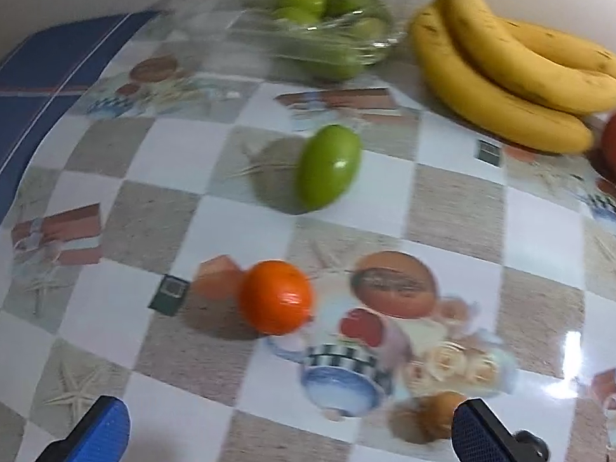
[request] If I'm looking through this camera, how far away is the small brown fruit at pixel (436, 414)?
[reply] approximately 176 mm
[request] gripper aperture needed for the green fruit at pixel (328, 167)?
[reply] approximately 35 mm
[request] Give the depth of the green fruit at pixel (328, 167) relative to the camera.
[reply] approximately 218 mm
